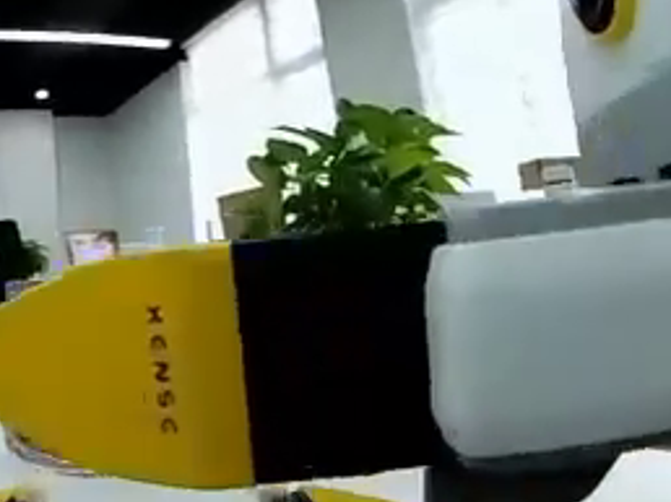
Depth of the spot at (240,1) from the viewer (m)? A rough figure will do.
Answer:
3.68 metres.
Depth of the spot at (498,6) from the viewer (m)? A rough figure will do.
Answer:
2.35 metres.
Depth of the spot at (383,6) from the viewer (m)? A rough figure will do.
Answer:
2.78 metres.
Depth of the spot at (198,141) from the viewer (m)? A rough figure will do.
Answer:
4.29 metres.
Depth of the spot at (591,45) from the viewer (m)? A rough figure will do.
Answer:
0.11 metres.
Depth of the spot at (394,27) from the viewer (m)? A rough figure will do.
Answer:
2.76 metres.
